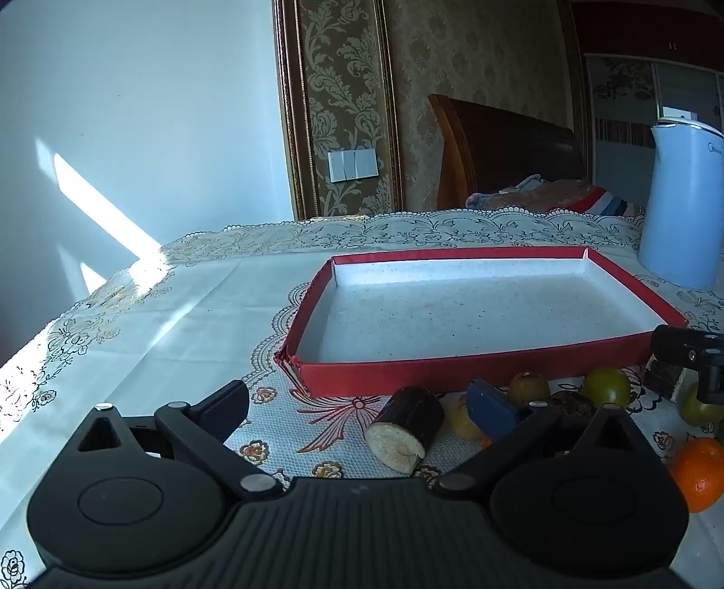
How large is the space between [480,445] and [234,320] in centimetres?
25.7

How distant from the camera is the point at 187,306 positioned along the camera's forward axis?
14.47 inches

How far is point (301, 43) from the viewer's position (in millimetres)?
727

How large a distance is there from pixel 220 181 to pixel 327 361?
0.74 meters

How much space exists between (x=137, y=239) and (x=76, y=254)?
17.7 cm

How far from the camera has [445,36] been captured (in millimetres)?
1086

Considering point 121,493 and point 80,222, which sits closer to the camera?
point 121,493

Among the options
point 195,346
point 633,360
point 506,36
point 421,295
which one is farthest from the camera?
point 506,36

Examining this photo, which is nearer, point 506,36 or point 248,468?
point 248,468

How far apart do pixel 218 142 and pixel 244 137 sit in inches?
2.76

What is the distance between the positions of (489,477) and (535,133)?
203.9 centimetres

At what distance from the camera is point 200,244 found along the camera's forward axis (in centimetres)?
63.7

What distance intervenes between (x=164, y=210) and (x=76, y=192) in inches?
10.00

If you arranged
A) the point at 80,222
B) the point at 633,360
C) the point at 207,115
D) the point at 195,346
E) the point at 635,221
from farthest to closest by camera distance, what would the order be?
the point at 207,115, the point at 80,222, the point at 635,221, the point at 195,346, the point at 633,360

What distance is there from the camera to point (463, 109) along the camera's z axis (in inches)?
46.02

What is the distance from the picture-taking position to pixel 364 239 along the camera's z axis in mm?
542

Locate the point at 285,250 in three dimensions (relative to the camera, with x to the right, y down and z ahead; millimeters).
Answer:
(-115, -82, 530)

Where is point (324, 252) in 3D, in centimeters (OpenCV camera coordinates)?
(-5.0, -7.2, 49.4)

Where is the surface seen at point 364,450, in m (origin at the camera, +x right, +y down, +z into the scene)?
(0.004, 0.083, 0.178)

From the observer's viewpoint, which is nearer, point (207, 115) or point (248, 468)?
point (248, 468)

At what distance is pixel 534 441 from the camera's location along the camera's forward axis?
0.240ft

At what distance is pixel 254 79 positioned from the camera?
0.73 metres

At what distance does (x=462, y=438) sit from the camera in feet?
0.57
